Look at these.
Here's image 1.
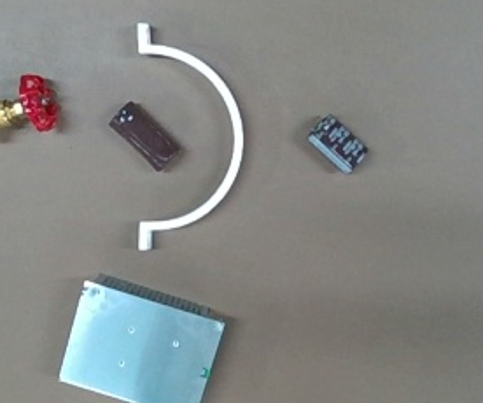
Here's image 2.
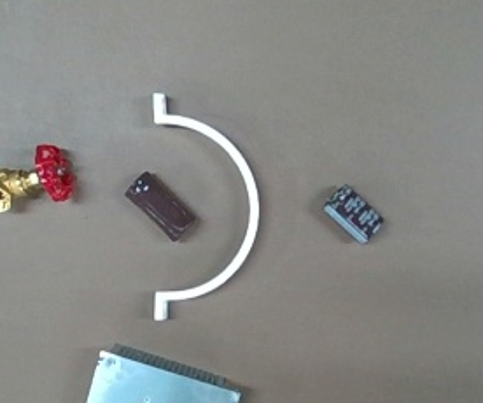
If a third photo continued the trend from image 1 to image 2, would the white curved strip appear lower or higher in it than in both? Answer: lower
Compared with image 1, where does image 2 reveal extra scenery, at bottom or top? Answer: top
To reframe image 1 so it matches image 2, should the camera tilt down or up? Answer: up
